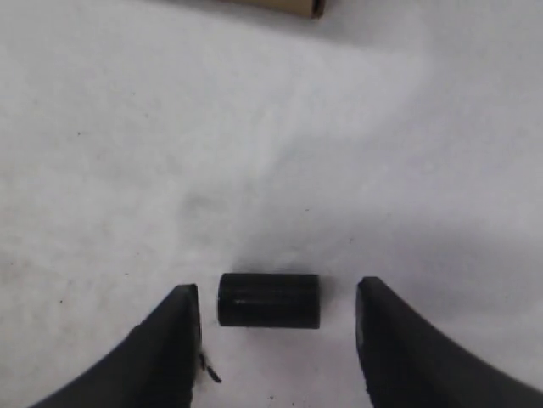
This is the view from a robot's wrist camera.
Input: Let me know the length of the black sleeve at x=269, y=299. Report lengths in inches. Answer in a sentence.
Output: The longest visible dimension of the black sleeve at x=269, y=299 is 1.3 inches.
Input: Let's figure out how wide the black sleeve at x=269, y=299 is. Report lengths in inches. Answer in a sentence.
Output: In reality, the black sleeve at x=269, y=299 is 0.7 inches wide.
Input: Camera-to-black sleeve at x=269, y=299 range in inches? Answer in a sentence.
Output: The black sleeve at x=269, y=299 has a depth from the camera of 5.4 inches.
